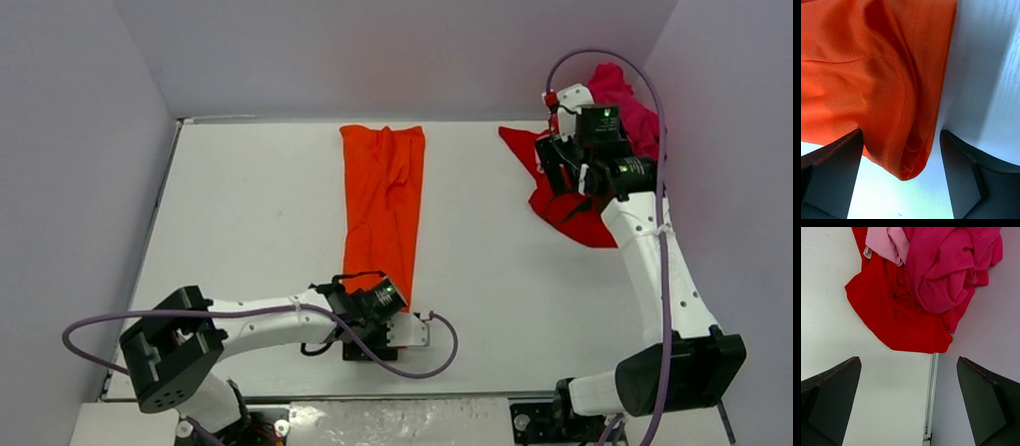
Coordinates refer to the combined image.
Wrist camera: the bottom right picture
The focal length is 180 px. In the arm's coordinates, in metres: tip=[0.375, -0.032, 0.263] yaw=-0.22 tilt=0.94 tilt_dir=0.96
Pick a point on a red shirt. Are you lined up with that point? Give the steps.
Red shirt: pixel (896, 318)
Where the gripper would land if lowered vertically: (852, 345)
Offset right in the picture ≈ 0.085 m
Offset up in the picture ≈ 0.056 m
Picture right, in the arm's axes = (cos(yaw), sin(yaw)) = (cos(-0.22), sin(-0.22)) = (0.976, -0.218)
Picture up, in the arm's axes = (-sin(yaw), cos(yaw)) = (0.218, 0.976)
Move = offset right × picture right + offset up × picture up = 0.085 × (0.976, -0.218) + 0.056 × (0.218, 0.976) = (0.095, 0.036) m
Target = tip + move = (0.375, -0.032) + (0.095, 0.036) = (0.470, 0.004) m
Length of the move = √(0.095² + 0.036²) = 0.102 m
Lined up (within 0.02 m)? 0.102 ≥ 0.02, so no
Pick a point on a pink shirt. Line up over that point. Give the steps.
Pink shirt: pixel (945, 268)
Where the gripper would land if lowered vertically: (852, 345)
Offset right in the picture ≈ 0.133 m
Offset up in the picture ≈ 0.135 m
Picture right, in the arm's axes = (cos(yaw), sin(yaw)) = (cos(-0.22), sin(-0.22)) = (0.976, -0.218)
Picture up, in the arm's axes = (-sin(yaw), cos(yaw)) = (0.218, 0.976)
Move = offset right × picture right + offset up × picture up = 0.133 × (0.976, -0.218) + 0.135 × (0.218, 0.976) = (0.159, 0.103) m
Target = tip + move = (0.375, -0.032) + (0.159, 0.103) = (0.534, 0.071) m
Length of the move = √(0.159² + 0.103²) = 0.189 m
Lined up to begin with (within 0.02 m)? 0.189 ≥ 0.02, so no
